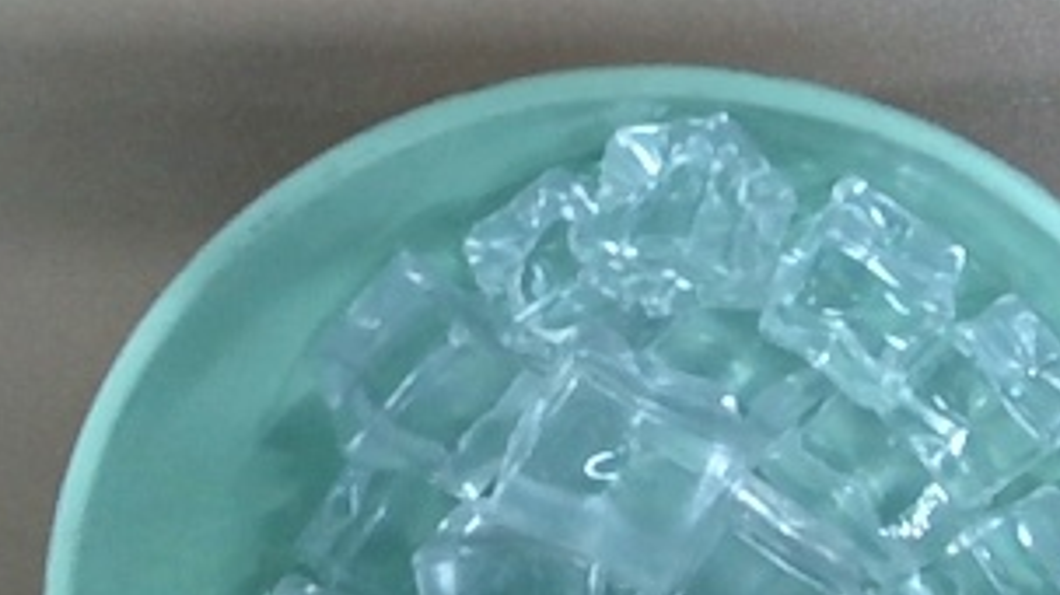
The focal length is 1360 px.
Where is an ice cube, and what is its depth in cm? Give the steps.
Location: (683, 229)
Endpoints: (599, 180), (778, 251)
Size in pixels = sqrt((778 - 599)^2 + (251 - 180)^2) = 193 px
Actual size: about 2.2 cm
Distance = focal length * actual size / size in pixels = 1360 * 2.2 / 193 = 15.5 cm
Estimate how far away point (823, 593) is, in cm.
16.3
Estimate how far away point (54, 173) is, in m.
0.190
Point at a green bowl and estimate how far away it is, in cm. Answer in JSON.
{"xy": [204, 456], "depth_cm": 15.6}
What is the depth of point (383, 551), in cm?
16.9
